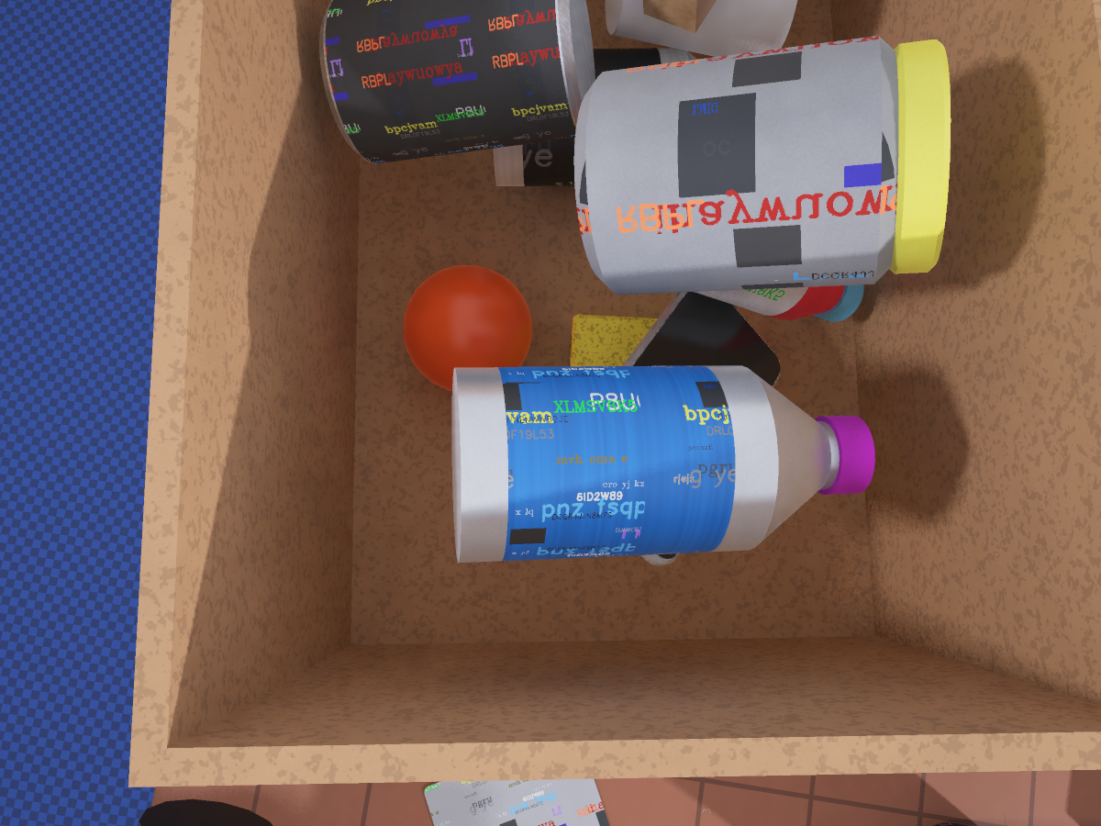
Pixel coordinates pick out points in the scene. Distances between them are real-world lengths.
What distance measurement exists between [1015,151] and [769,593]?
24.5 centimetres

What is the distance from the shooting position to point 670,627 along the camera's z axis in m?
0.45

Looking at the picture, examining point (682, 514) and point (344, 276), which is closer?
point (682, 514)

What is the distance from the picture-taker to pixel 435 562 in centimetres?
45.0

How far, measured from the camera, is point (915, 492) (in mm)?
394

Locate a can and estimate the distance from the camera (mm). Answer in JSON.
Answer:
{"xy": [454, 73], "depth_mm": 346}

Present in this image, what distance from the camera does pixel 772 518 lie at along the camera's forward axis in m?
0.28

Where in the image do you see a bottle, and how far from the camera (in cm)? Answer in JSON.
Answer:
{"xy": [636, 461], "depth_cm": 27.1}

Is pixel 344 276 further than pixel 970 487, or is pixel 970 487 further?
pixel 344 276

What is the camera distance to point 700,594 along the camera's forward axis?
448 mm

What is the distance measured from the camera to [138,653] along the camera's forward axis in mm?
232

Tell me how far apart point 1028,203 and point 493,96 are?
0.21 metres

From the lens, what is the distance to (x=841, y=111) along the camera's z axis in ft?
0.86

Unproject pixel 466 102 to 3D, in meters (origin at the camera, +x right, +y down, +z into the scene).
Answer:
(-0.036, -0.132, 0.353)

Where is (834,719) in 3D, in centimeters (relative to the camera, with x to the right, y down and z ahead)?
(8.5, 9.2, 25.0)

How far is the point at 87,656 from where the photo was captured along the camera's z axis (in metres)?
1.31

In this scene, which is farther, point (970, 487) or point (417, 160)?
point (417, 160)

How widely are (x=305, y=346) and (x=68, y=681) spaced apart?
122.5 centimetres

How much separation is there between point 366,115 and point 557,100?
8.4 centimetres
